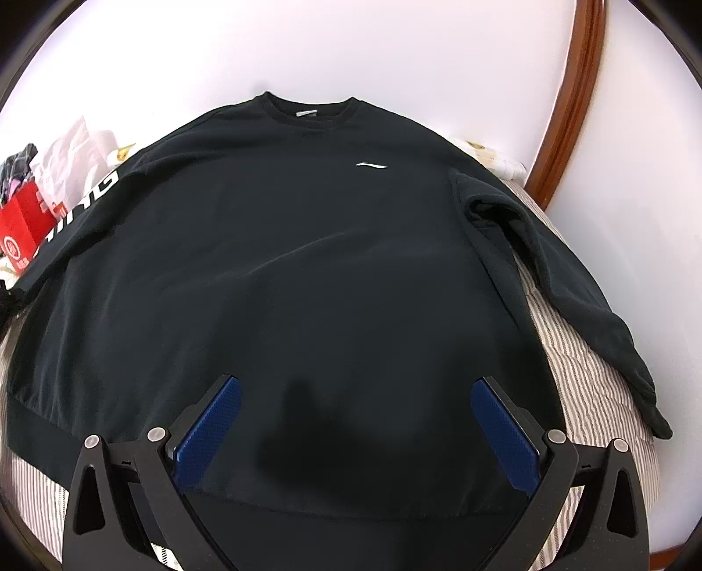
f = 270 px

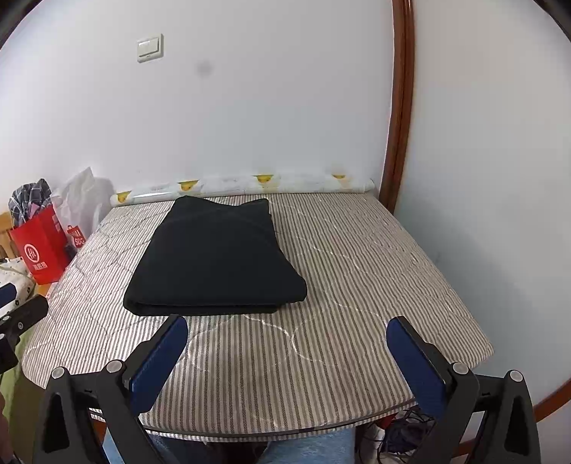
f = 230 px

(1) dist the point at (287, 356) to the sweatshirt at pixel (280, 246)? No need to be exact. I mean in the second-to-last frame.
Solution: 100 mm
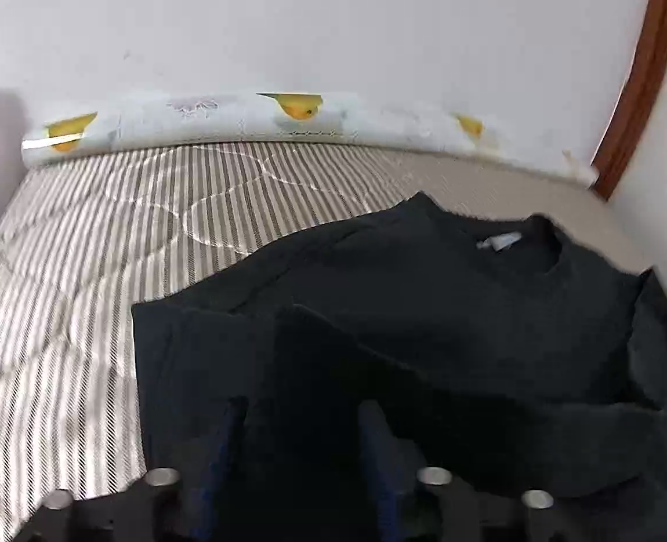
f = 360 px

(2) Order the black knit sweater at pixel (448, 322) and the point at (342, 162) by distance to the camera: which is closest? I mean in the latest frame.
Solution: the black knit sweater at pixel (448, 322)
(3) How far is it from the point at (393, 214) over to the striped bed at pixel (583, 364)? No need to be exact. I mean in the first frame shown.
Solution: 253 mm
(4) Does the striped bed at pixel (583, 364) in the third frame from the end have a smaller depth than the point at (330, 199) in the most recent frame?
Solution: yes
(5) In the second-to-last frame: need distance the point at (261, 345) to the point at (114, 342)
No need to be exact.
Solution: 237 mm
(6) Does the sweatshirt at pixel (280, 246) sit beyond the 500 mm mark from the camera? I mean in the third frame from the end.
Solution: no
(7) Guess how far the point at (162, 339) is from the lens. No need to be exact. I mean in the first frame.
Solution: 149 mm
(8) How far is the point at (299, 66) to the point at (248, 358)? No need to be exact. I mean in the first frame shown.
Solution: 525 mm
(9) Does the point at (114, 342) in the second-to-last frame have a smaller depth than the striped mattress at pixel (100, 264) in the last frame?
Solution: no
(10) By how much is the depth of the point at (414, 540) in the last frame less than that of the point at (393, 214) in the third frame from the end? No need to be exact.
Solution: 214 mm
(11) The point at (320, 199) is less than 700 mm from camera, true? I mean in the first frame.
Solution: yes
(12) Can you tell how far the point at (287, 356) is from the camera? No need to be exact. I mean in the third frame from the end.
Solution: 157 mm
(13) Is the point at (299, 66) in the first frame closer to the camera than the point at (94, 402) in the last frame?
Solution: no
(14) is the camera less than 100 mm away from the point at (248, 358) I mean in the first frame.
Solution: no
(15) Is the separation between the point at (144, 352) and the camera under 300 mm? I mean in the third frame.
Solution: yes
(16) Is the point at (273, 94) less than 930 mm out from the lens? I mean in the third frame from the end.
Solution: yes
